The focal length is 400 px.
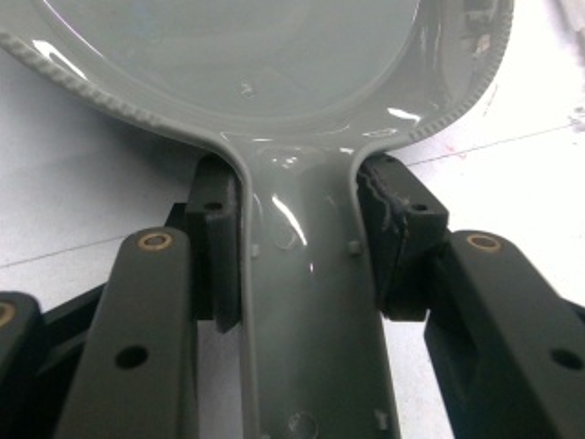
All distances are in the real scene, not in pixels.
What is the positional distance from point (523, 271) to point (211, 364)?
0.266 feet

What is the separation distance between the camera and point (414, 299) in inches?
3.40

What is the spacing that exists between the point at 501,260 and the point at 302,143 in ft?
0.177

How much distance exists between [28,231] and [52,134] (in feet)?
0.092

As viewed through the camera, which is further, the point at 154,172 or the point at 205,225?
the point at 154,172

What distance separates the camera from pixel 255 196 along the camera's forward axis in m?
0.094

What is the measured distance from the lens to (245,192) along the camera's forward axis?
0.298ft

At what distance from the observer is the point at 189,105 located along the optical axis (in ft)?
0.369

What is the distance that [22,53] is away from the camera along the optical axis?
7.9 centimetres

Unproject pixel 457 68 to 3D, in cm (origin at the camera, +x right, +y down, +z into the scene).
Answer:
(5.2, -4.8, 12.8)

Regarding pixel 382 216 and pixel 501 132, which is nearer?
pixel 382 216

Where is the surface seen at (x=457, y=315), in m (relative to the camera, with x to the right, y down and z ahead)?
(0.030, 0.017, 0.073)

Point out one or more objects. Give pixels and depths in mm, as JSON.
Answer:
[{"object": "grey handle", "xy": [308, 302], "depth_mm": 85}]

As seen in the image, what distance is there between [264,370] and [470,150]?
0.122m

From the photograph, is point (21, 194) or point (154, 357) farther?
point (21, 194)

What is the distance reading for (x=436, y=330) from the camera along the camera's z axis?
3.23 inches

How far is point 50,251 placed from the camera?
0.103m

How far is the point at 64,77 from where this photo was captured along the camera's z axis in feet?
0.268
